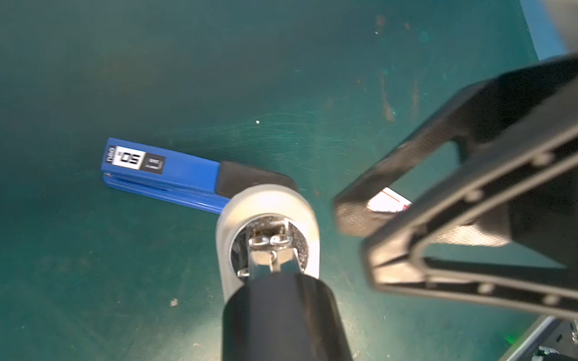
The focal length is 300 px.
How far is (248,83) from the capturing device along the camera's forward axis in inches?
11.85

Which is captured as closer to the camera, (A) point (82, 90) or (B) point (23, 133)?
(B) point (23, 133)

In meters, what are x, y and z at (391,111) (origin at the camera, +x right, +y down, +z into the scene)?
(0.123, -0.074, 0.368)

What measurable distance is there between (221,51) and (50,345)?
0.870 feet

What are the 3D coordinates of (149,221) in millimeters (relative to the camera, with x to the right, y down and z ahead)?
(-116, 33, 243)

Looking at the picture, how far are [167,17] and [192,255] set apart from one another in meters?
0.199

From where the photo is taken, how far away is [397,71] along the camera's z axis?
15.04 inches

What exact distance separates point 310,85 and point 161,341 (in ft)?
0.881

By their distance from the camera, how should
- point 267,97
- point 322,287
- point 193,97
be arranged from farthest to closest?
1. point 267,97
2. point 193,97
3. point 322,287

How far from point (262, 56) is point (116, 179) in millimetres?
176

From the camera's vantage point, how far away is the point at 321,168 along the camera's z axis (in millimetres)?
316

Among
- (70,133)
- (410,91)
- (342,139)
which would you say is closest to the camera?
(70,133)

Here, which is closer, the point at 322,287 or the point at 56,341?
the point at 322,287

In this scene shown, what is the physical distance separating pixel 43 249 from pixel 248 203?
0.663 feet

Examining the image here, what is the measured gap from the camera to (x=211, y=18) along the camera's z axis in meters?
0.298

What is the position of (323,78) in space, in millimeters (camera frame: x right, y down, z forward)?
(37, -100, 337)

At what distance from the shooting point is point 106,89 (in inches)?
9.87

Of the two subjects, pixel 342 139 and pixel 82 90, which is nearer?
pixel 82 90

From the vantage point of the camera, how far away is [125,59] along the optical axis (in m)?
0.261

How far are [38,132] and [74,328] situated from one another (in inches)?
5.48

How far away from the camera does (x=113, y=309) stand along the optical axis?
221mm

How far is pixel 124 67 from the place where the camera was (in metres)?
0.260

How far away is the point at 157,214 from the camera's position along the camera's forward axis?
0.247 m
